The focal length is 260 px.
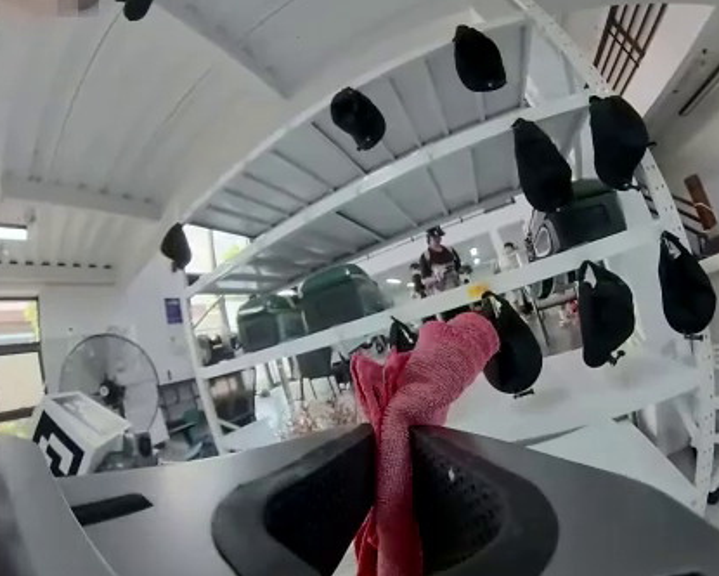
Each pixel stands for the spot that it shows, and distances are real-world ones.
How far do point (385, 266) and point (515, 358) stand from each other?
13.548 ft

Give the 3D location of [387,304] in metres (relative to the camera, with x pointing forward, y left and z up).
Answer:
(1.022, -0.109, -0.065)

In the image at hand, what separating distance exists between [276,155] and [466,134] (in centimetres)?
82.6

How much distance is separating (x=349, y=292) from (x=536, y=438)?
76.0 cm

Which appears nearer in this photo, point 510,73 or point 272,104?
point 510,73

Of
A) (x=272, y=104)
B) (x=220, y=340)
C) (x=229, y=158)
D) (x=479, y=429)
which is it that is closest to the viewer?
(x=479, y=429)

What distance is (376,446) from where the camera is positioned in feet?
0.311

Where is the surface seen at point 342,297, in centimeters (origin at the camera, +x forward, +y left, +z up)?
(97.5, 6.5, -3.5)

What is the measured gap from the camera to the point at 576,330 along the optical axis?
8.503 ft

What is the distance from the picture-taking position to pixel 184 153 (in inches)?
79.59

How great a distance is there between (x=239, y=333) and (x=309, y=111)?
3.269 feet

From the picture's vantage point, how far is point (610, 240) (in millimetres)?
472

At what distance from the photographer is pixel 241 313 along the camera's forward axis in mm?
1177

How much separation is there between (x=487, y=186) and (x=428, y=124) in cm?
43.3

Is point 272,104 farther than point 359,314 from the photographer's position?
Yes

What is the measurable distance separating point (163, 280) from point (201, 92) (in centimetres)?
362.9

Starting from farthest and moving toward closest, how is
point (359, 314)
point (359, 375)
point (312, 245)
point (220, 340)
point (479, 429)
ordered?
point (220, 340) > point (312, 245) > point (359, 314) > point (479, 429) > point (359, 375)

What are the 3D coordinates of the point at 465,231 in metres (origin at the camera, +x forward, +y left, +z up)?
(5.348, -2.276, 1.249)

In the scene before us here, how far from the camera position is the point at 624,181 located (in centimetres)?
44.1

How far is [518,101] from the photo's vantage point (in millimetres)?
1027

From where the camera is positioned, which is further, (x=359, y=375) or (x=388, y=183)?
(x=388, y=183)

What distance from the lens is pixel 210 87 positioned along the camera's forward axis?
1521mm

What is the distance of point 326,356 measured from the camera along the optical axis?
249.6cm
